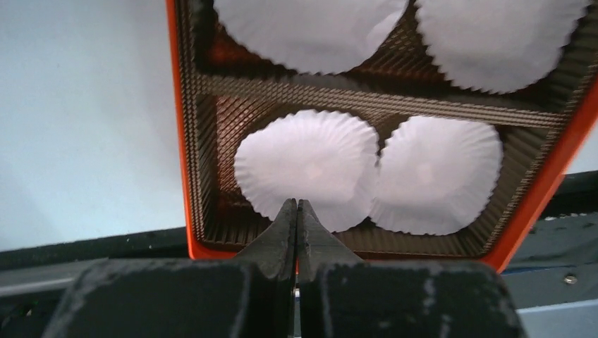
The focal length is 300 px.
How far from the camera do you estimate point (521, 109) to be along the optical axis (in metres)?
0.158

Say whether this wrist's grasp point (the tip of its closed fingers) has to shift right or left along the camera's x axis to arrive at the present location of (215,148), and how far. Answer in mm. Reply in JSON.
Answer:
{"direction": "left", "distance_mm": 54}

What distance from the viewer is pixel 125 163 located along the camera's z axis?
208 millimetres

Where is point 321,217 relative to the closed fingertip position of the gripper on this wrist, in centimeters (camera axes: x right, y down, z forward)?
(1.7, 1.7, 7.4)

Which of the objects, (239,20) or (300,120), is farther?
(300,120)

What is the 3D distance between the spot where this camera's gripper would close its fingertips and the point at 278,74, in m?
0.070

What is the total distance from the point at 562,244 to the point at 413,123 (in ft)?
0.647

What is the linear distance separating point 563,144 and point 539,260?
0.171 meters

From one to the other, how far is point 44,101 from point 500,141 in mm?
291

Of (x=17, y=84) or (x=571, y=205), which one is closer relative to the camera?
(x=17, y=84)

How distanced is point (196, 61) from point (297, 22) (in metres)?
0.056

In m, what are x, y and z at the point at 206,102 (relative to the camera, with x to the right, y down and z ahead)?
(-0.052, -0.038, 0.169)

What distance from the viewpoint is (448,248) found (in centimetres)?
21.5

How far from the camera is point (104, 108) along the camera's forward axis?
0.188m

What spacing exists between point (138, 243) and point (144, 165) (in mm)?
85

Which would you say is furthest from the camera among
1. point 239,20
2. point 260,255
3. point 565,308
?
point 565,308

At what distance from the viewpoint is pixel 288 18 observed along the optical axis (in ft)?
0.509

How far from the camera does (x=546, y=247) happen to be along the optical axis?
0.269 m

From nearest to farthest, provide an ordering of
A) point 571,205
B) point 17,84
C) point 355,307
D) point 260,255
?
point 355,307 → point 260,255 → point 17,84 → point 571,205

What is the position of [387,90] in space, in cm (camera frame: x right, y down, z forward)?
(4.5, -4.1, 15.6)

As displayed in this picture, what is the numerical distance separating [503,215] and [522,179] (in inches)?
1.04

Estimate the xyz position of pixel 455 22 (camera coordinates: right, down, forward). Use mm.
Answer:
(87, -83, 169)

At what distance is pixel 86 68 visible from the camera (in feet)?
0.576

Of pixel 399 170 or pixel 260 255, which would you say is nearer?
pixel 260 255

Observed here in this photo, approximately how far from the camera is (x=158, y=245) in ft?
0.844

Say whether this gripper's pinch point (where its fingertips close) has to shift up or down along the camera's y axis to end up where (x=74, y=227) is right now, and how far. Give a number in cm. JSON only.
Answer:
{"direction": "down", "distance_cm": 2.7}

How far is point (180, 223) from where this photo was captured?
0.776ft
